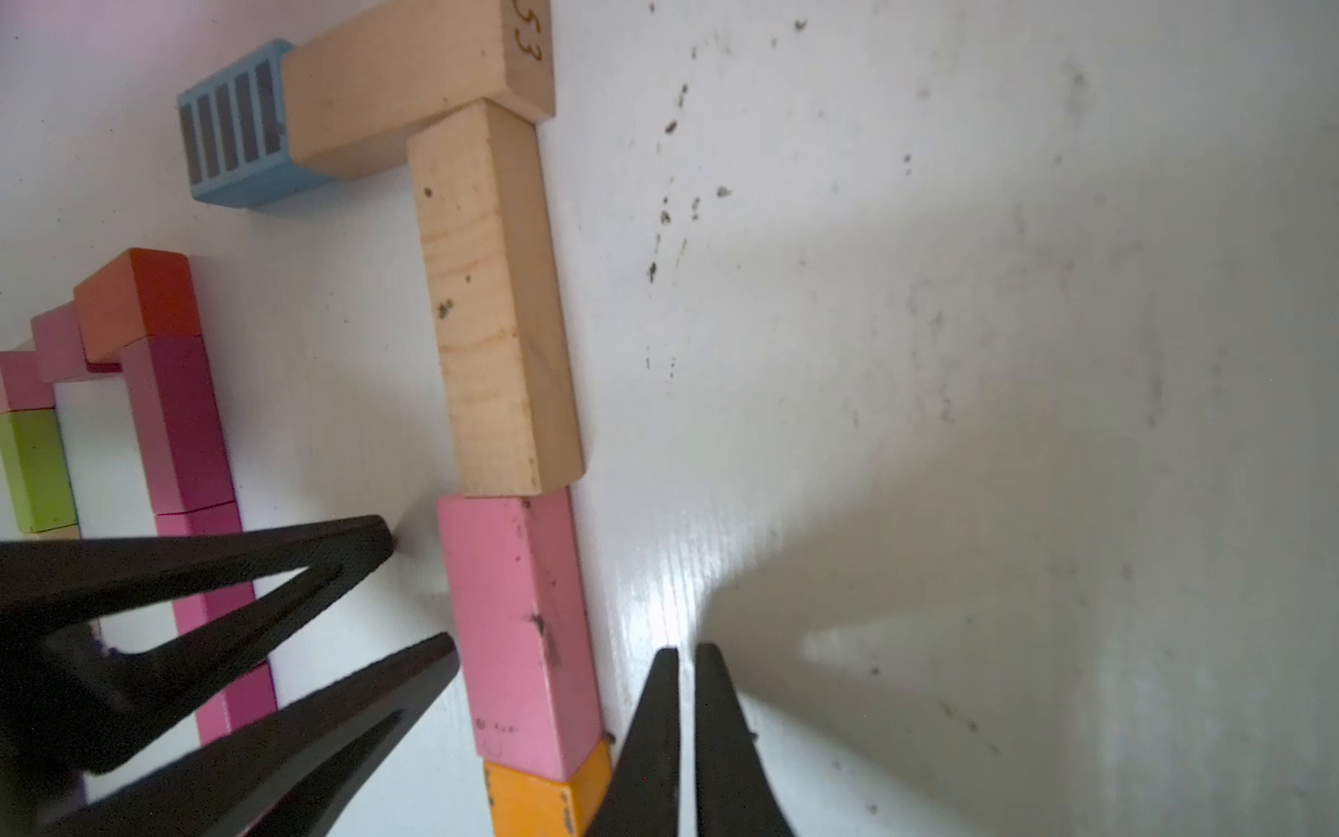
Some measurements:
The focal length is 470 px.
How long would a straight line from the orange block seen at (x=542, y=797) to the wood block seen at (x=405, y=79) be (cm)? Return JSON.
Answer: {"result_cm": 15.4}
Width across the light pink block seen at (x=518, y=630), please. Use cm. Return JSON.
Answer: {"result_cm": 3.3}
What distance is there between the light pink block seen at (x=518, y=630) and the blue-striped block seen at (x=232, y=138) (cm)? Return JSON.
Answer: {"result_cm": 15.1}
